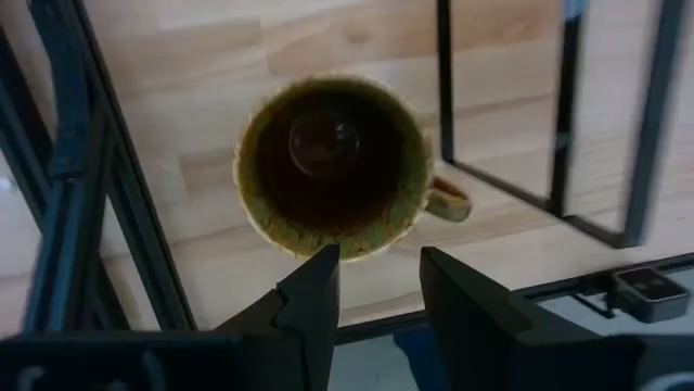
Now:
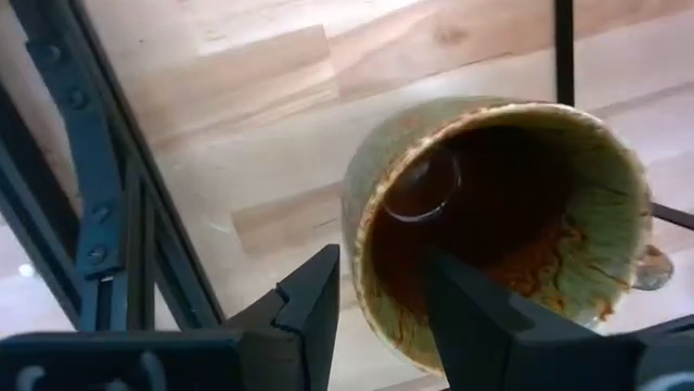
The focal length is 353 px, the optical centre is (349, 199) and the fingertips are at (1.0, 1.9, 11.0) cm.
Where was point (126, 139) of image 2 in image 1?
[97, 84]
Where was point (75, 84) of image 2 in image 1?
[62, 36]
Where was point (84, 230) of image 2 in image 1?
[56, 150]
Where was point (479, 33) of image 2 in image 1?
[381, 37]
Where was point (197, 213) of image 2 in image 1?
[152, 156]
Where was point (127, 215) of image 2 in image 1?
[92, 138]
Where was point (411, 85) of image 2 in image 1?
[325, 71]
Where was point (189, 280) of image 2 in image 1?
[138, 205]
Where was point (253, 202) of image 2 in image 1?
[196, 150]
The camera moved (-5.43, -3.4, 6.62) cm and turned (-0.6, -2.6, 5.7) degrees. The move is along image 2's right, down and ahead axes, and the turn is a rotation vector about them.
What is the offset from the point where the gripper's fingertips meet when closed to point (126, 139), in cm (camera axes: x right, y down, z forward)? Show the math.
Match in image 1: (97, 84)
Lens distortion: small
With the camera's turn undone = (97, 84) rotated by (0.6, 2.6, -5.7) degrees = (110, 108)
Disparity in y = 108 − 139 = -31 px
Pixels from centre = 108 − 199 = -91 px
Depth = (focal length × move down − pixels from centre × move ahead) ÷ disparity = (353 × (-3.4) − (-91) × 6.62) ÷ (-31) = (-1200.2 − (-602.42)) ÷ (-31) = -597.78 ÷ (-31) = 19.3 cm
Right of the camera ≈ -12.4 cm
Down from the camera ≈ -3.3 cm
Offset = (right, down, depth) − fingertips = (-12.4, -3.3, 19.3) − (1.0, 1.9, 11.0) = (-13.4, -5.2, 8.3) cm
Is that point where the fingertips would close? no
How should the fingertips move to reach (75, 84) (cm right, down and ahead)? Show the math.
Match in image 1: (62, 36)
Lens distortion: small
With the camera's turn undone = (62, 36) rotated by (0.6, 2.6, -5.7) degrees = (72, 65)
Disparity in y = 65 − 84 = -19 px
Pixels from centre = 65 − 199 = -134 px
Depth = (focal length × move down − pixels from centre × move ahead) ÷ disparity = (353 × (-3.4) − (-134) × 6.62) ÷ (-19) = (-1200.2 − (-887.08)) ÷ (-19) = -313.12 ÷ (-19) = 16.5 cm
Right of the camera ≈ -13.0 cm
Down from the camera ≈ -5.5 cm
Offset = (right, down, depth) − fingertips = (-13.0, -5.5, 16.5) − (1.0, 1.9, 11.0) = (-14.0, -7.4, 5.5) cm
Is that point where the fingertips would close? no
